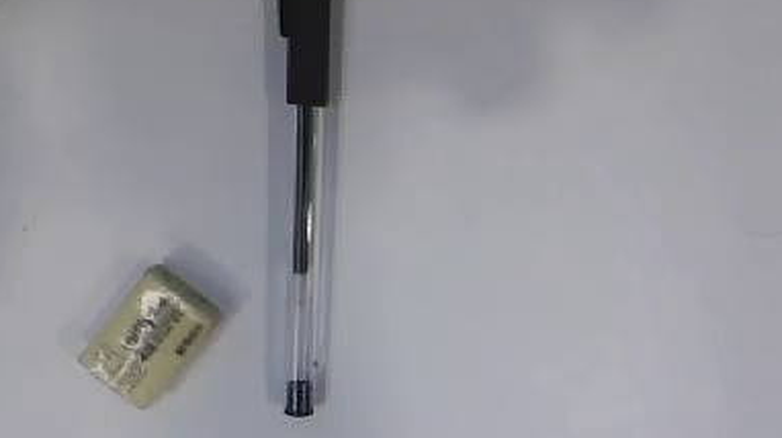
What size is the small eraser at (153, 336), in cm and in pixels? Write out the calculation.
Actual size ≈ 3.4 cm
Edge pixels: (113, 390), (191, 287)
Size in the image = √((191 − 113)² + (390 − 287)²) = 129 px
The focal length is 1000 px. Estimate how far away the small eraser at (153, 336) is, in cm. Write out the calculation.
Depth = focal length × actual size / size in the image = 1000 × 3.4 / 129 = 26.4 cm
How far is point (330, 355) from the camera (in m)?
0.276
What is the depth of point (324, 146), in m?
0.263
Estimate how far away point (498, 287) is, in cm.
27.0
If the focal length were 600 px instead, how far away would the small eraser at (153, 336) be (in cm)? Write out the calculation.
Depth = focal length × actual size / size in the image = 600 × 3.4 / 129 = 15.8 cm
